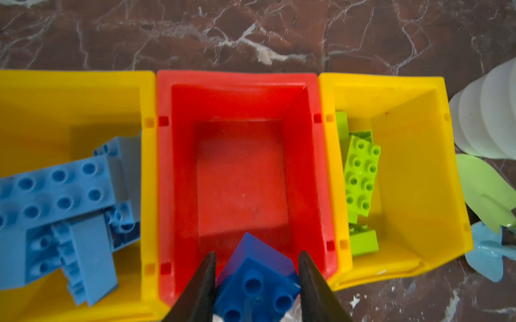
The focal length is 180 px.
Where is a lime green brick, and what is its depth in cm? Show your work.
Pixel: (361, 152)
Edge pixels: (359, 138), (367, 215)
Size in the image = √((367 - 359)² + (215 - 138)²) = 77 px
Physical size ≈ 6.6 cm
Depth = focal length · physical size / size in the image = 180 · 6.6 / 77 = 15.4 cm
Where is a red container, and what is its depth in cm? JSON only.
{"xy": [242, 178], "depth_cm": 20.2}
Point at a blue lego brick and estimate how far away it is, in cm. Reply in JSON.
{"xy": [258, 289], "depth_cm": 7.8}
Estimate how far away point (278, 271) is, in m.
0.08
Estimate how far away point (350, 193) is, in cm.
15.8
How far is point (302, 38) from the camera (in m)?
0.23
